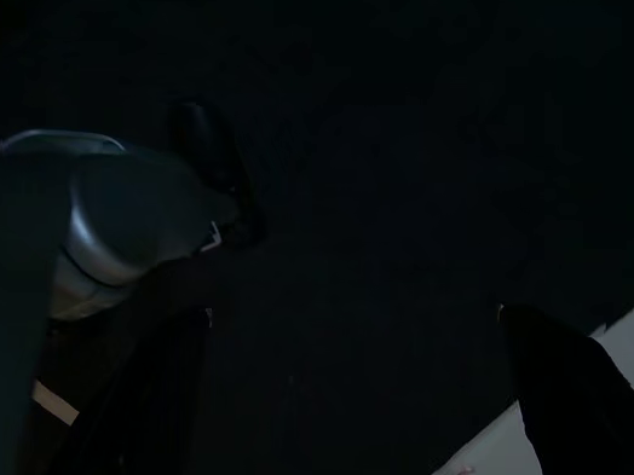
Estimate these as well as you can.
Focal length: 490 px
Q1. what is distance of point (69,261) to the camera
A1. 8.8 in

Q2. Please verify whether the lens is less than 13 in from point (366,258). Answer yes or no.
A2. no

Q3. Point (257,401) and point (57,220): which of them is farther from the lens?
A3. point (257,401)

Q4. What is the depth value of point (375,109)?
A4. 22.6 in

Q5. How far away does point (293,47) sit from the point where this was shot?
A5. 21.8 in

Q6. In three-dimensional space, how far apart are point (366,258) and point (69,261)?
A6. 17.1 in

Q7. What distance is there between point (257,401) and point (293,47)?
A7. 17.9 in

